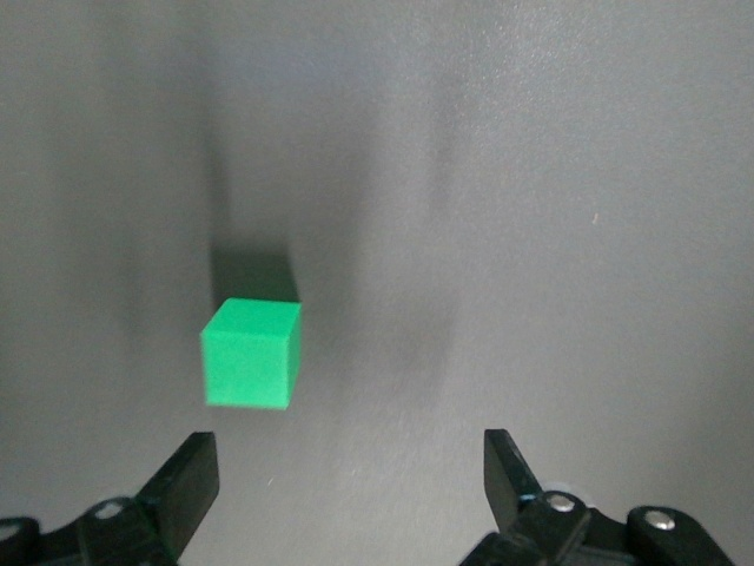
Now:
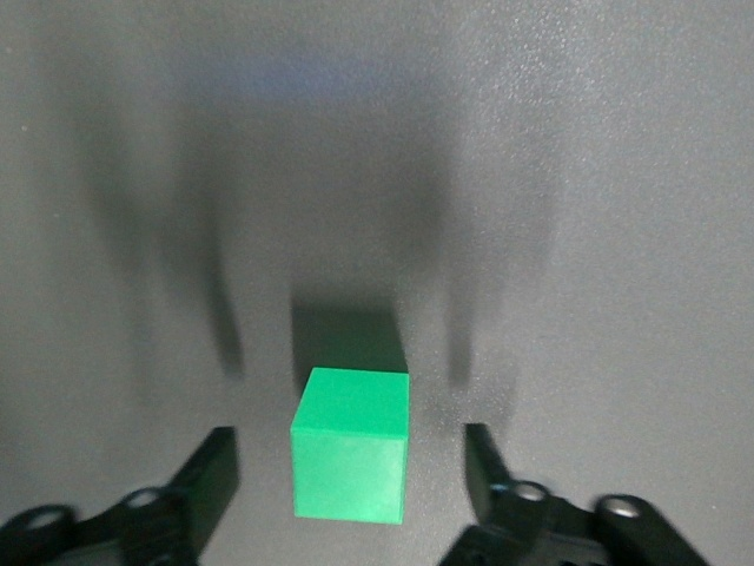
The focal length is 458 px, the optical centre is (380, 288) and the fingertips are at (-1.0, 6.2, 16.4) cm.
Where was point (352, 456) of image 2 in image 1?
[248, 352]
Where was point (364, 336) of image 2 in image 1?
[268, 275]
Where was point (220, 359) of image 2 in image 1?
[154, 290]
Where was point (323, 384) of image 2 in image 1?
[232, 309]
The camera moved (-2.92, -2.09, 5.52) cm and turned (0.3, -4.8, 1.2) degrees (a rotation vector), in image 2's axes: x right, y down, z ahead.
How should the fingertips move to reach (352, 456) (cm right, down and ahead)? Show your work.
Match in image 1: (248, 352)
Lens distortion: small
Corrected for the turn = (248, 352) rotated by (-0.3, 4.8, -1.2) degrees = (290, 355)
Parallax in y = 355 − 456 = -101 px
Pixels from centre = 355 − 288 = 67 px
Depth = (focal length × move down − pixels from centre × move ahead) ÷ parallax = (458 × (-2.09) − 67 × 5.52) ÷ (-101) = (-957.22 − 369.84) ÷ (-101) = -1327.06 ÷ (-101) = 13.1 cm
Right of the camera = (x − centre x) × depth ÷ focal length = (352 − 380) × 13.1 ÷ 458 = -0.8 cm
Down from the camera = (y − centre y) × depth ÷ focal length = (456 − 288) × 13.1 ÷ 458 = 4.8 cm
From the fingertips = (right, down, depth) − fingertips = (-0.8, 4.8, 13.1) − (-1.0, 6.2, 16.4) = (0.2, -1.4, -3.3) cm
Would the fingertips close on that exact spot? maybe
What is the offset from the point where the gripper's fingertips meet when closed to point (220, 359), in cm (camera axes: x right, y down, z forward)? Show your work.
Match in image 1: (154, 290)
Lens distortion: small
Corrected for the turn = (154, 290) rotated by (-0.3, 4.8, -1.2) degrees = (200, 296)
Parallax in y = 296 − 359 = -63 px
Pixels from centre = 296 − 288 = 8 px
Depth = (focal length × move down − pixels from centre × move ahead) ÷ parallax = (458 × (-2.09) − 8 × 5.52) ÷ (-63) = (-957.22 − 44.16) ÷ (-63) = -1001.38 ÷ (-63) = 15.9 cm
Right of the camera = (x − centre x) × depth ÷ focal length = (220 − 380) × 15.9 ÷ 458 = -5.6 cm
Down from the camera = (y − centre y) × depth ÷ focal length = (359 − 288) × 15.9 ÷ 458 = 2.5 cm
From the fingertips = (right, down, depth) − fingertips = (-5.6, 2.5, 15.9) − (-1.0, 6.2, 16.4) = (-4.6, -3.7, -0.5) cm
Would the fingertips close on that exact spot? no
